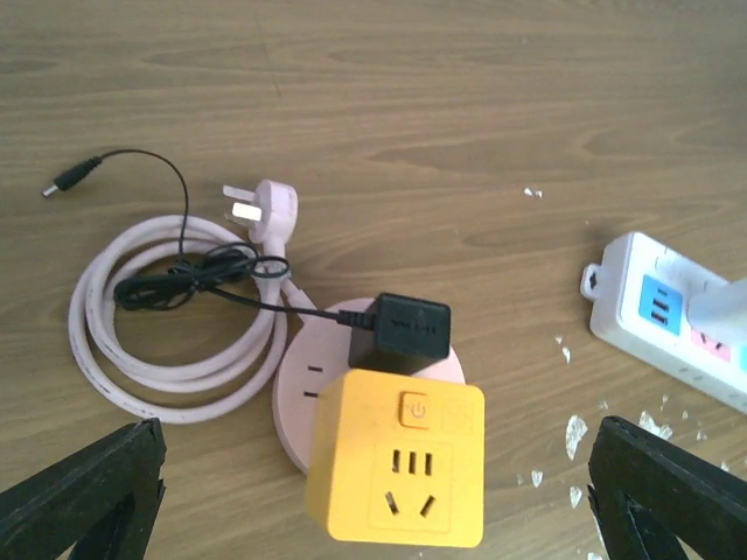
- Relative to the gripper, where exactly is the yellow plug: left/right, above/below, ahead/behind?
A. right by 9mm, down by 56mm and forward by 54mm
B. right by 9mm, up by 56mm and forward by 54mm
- A
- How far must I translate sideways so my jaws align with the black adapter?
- Right by 15mm
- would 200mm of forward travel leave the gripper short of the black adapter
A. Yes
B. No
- B
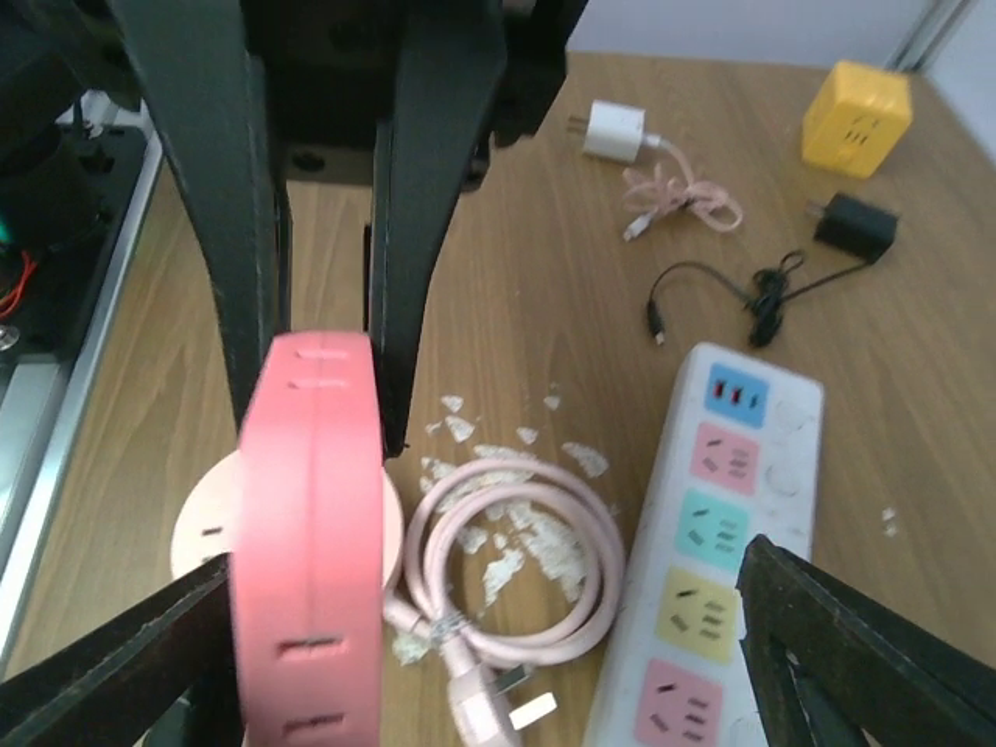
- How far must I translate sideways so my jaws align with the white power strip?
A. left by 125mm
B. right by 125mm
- B
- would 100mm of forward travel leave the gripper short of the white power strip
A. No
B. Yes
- B
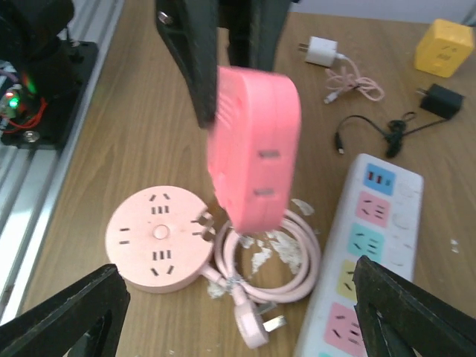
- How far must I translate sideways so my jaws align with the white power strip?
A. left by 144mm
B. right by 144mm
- B
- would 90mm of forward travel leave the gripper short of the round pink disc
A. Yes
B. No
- A
